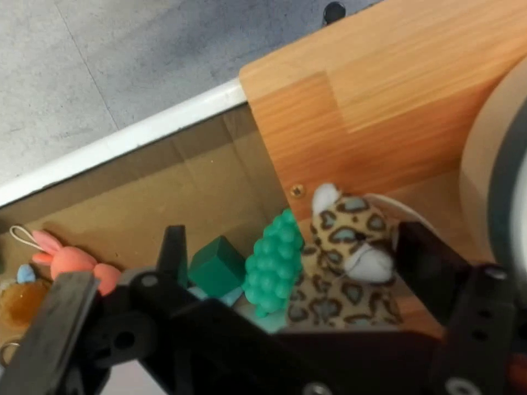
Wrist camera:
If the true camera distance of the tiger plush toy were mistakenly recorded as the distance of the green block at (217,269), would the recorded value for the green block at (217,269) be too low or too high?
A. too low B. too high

A.

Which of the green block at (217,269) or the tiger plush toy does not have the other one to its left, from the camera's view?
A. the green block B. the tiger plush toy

A.

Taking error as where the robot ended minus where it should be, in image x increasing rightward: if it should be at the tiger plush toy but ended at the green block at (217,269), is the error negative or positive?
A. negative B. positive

A.

